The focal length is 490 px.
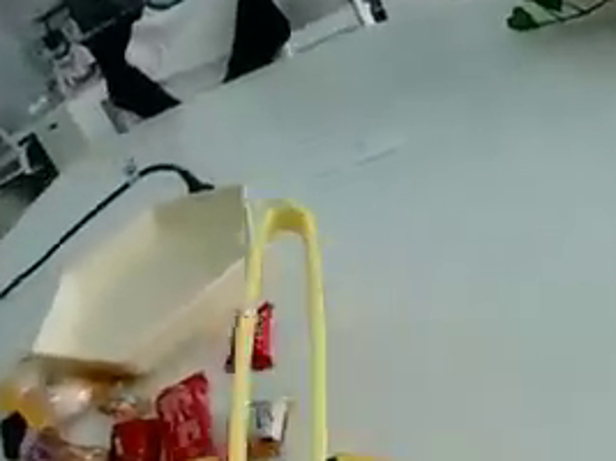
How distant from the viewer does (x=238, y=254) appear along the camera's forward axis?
359 millimetres

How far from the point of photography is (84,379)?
11.71 inches

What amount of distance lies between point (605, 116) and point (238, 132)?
1.557ft

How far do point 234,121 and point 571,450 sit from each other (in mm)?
664

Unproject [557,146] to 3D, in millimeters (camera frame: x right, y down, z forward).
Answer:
(187, -63, 327)

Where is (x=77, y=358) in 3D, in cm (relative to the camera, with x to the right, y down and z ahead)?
(-15.1, 8.4, 28.6)

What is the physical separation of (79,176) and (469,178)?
833mm

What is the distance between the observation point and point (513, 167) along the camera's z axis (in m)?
0.331

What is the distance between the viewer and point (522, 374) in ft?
0.647

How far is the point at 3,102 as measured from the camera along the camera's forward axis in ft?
14.872

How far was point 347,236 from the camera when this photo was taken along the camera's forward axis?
0.346m

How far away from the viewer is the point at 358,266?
312mm

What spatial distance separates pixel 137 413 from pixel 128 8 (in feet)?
12.801

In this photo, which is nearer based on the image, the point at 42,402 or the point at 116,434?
the point at 116,434

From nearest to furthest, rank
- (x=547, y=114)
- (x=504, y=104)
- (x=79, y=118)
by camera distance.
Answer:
(x=547, y=114)
(x=504, y=104)
(x=79, y=118)

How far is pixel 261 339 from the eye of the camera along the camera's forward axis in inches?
10.84

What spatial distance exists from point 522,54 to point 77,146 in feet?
10.544

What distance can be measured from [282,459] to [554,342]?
0.458 ft

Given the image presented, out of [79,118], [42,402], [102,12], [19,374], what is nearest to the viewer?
[42,402]

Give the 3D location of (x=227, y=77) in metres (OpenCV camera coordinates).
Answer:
(-0.179, -0.348, 1.052)

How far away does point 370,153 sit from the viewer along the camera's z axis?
44.1 centimetres

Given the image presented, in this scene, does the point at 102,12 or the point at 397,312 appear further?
the point at 102,12

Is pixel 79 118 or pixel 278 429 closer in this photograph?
pixel 278 429
